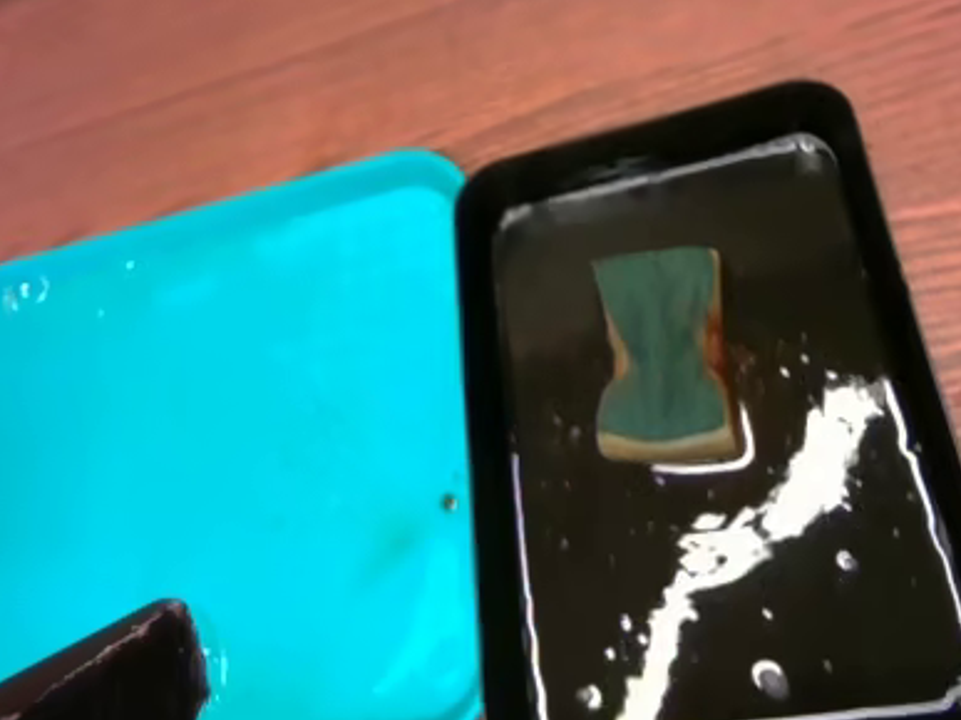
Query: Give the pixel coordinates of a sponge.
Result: <666, 353>
